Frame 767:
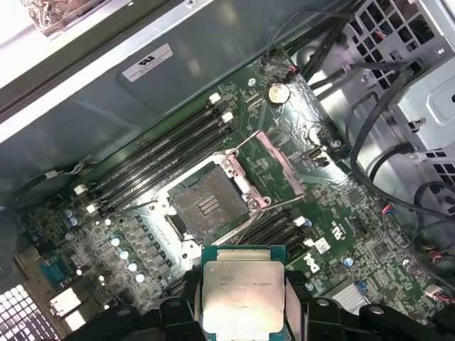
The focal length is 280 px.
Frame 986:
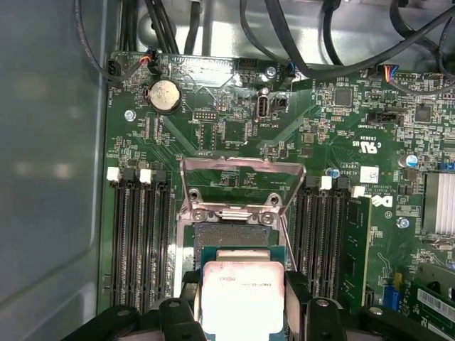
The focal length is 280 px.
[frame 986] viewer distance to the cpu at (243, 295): 0.140 m
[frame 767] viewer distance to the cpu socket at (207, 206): 0.270 m
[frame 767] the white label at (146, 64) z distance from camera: 0.159 m
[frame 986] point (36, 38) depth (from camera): 0.120 m
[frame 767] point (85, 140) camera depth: 0.210 m
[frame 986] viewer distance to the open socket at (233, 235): 0.192 m
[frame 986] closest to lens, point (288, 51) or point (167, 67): point (288, 51)
